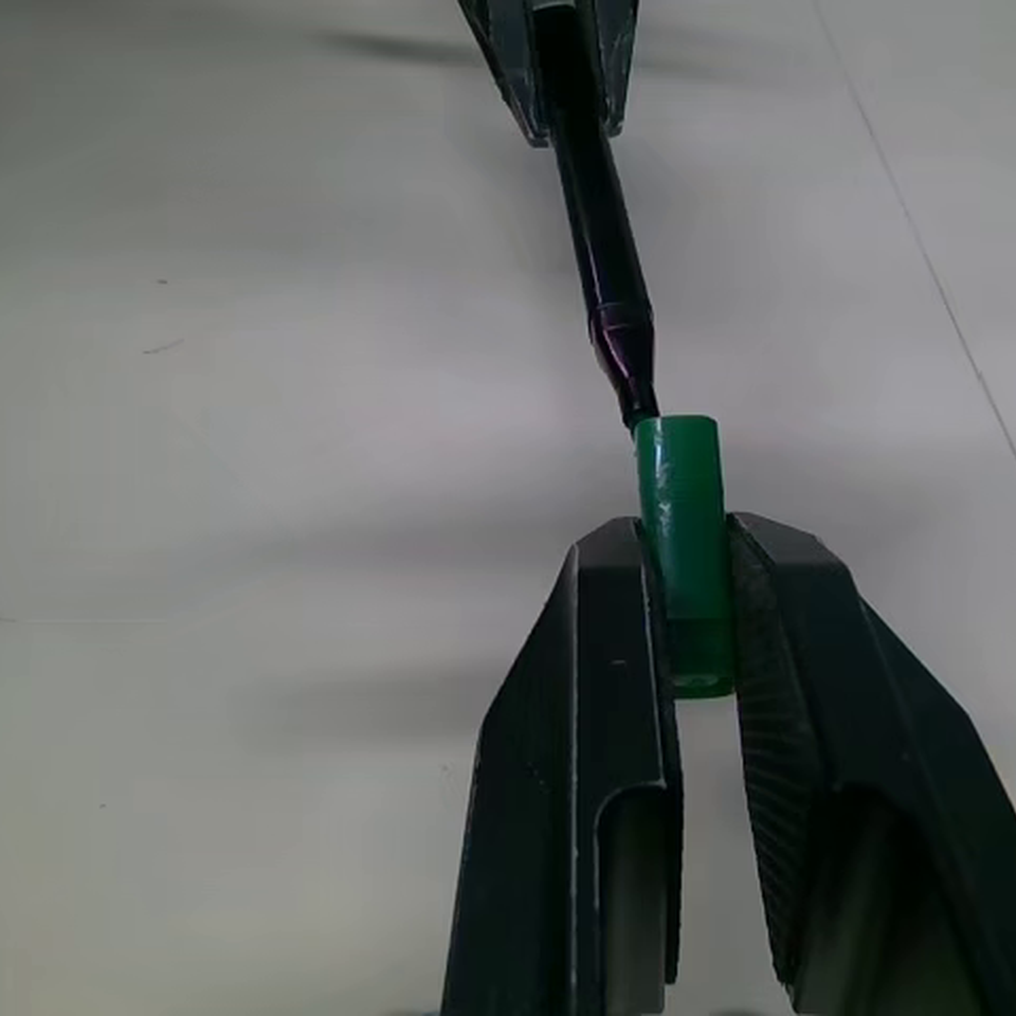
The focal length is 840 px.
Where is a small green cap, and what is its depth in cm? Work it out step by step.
Position in the image: (682, 540)
Endpoints: (673, 415), (703, 698)
Span in the image = √((703 − 673)² + (698 − 415)²) = 285 px
Real span ≈ 3.4 cm
Depth = focal length × real span ÷ span in the image = 840 × 3.4 ÷ 285 = 10.0 cm
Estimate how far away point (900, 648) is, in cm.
6.9
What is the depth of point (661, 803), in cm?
6.1
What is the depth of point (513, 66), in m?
0.17
